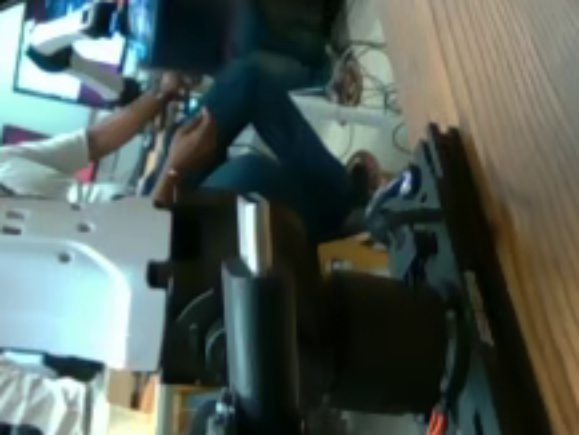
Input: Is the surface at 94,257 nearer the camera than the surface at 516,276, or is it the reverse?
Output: the surface at 94,257
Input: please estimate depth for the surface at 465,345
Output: 40.2 centimetres
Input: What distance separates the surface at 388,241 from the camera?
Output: 50.7 centimetres
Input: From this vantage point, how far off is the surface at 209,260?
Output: 36.9 centimetres
